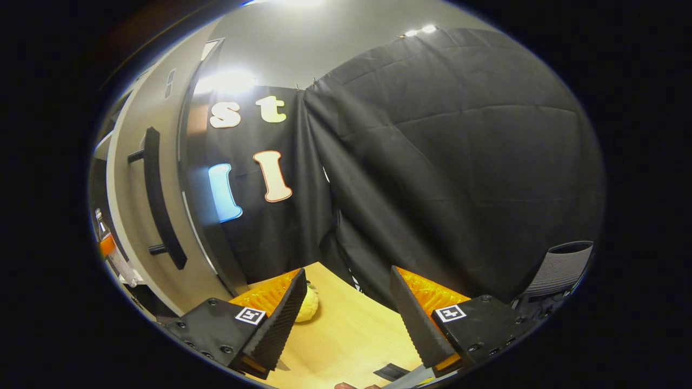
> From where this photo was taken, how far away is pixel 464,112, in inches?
17.2
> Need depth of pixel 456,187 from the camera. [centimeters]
54.2
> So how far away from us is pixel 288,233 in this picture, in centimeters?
88.2
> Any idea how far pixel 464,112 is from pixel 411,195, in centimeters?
43.9
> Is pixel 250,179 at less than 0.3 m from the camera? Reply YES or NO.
NO.
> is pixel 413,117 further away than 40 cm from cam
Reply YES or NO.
YES.
